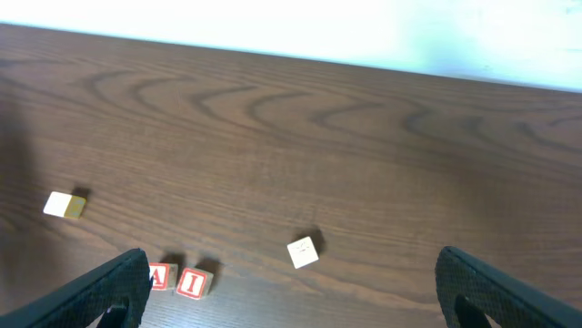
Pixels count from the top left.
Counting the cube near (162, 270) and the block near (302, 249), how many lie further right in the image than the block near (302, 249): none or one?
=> none
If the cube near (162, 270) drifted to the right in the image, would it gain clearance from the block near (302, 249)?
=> no
